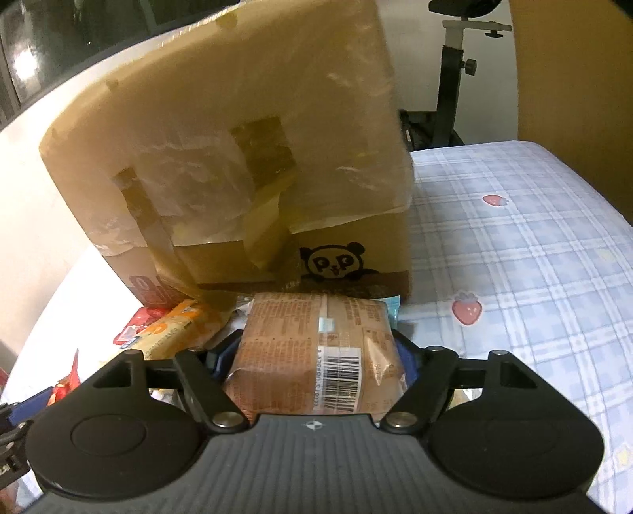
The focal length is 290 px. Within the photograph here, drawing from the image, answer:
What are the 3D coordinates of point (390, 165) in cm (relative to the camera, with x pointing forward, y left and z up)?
(14.5, -4.0, 5.1)

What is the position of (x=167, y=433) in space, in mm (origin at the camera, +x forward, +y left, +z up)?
(48, 30, -35)

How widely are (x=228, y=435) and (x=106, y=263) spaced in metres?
0.516

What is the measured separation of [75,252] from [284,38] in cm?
119.5

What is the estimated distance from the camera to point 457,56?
24.25 inches

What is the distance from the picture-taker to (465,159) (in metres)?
0.362

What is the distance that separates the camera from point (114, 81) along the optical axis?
0.389 ft

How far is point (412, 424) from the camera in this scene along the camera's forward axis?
0.177ft

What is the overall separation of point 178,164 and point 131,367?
126mm

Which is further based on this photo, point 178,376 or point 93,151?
point 93,151

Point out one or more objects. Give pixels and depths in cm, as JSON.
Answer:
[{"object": "barcode", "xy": [340, 380], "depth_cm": 10.4}, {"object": "black stand", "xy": [450, 79], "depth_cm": 68.7}]

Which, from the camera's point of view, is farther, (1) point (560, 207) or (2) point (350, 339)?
(1) point (560, 207)

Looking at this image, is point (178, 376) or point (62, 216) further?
point (62, 216)

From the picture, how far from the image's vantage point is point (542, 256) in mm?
208

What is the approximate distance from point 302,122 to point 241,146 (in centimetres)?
3.6

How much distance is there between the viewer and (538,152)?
0.340 m

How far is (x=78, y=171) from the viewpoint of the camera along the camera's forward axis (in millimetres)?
168

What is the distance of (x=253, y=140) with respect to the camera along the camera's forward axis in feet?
0.467
